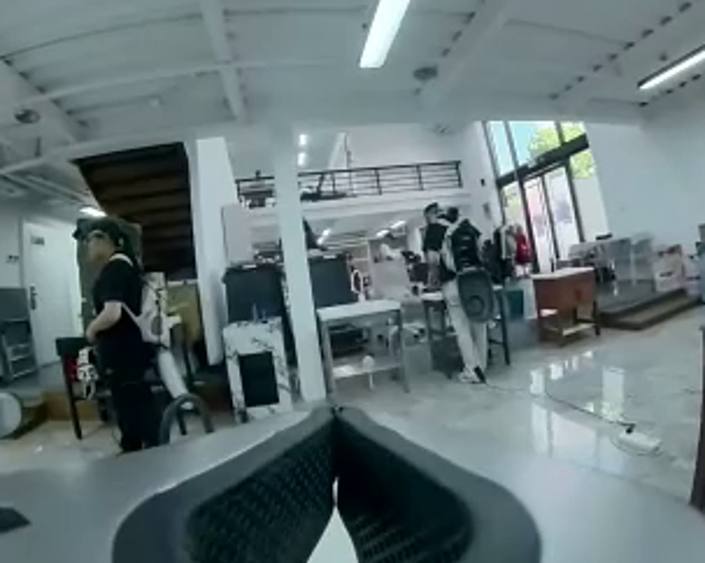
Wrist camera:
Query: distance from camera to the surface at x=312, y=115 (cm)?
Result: Close to 324 cm.
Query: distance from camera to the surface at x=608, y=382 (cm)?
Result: Close to 240 cm.
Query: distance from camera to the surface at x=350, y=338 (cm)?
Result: Close to 364 cm.
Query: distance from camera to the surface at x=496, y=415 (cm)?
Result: Close to 235 cm.
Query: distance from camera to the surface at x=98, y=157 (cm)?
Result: Close to 332 cm.
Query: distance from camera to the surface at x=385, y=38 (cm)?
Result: Close to 194 cm.
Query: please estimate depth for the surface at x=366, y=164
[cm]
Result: Roughly 538 cm.
